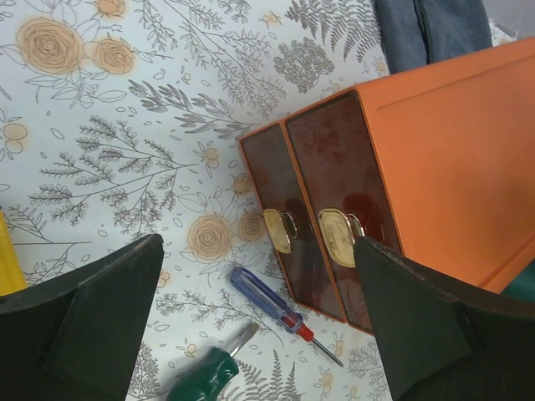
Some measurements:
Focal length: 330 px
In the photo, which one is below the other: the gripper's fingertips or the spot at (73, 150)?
the gripper's fingertips
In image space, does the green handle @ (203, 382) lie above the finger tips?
no
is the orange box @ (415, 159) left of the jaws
no
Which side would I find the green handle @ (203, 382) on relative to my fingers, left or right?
left
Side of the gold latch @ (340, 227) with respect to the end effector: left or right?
right
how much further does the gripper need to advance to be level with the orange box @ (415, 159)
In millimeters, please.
57 millimeters
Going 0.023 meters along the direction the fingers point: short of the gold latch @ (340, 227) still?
yes
